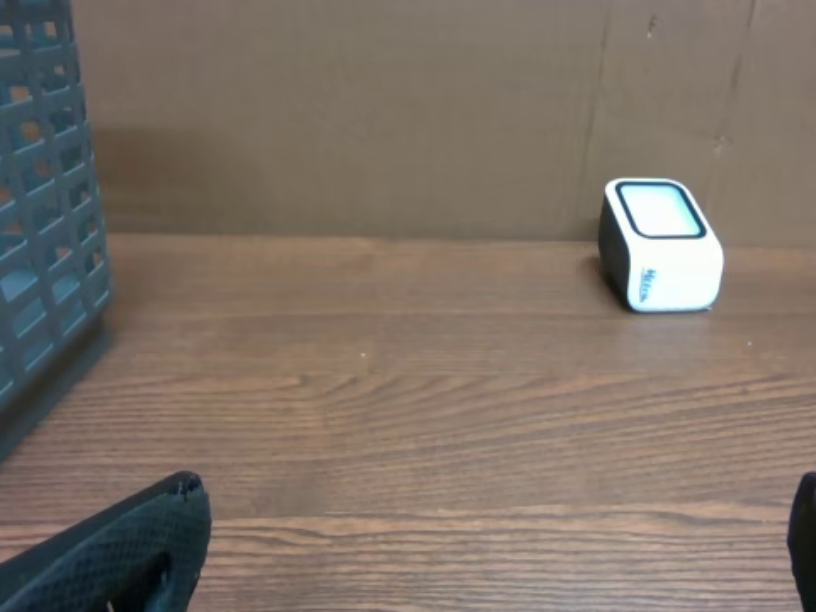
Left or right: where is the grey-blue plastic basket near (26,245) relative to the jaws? Left.
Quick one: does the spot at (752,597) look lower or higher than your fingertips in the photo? Lower.
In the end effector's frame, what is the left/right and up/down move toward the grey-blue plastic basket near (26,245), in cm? 25.4 cm to the left; 2.9 cm down.
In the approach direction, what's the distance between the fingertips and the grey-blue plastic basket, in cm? 21.2 cm.
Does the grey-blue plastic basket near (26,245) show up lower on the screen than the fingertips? No.
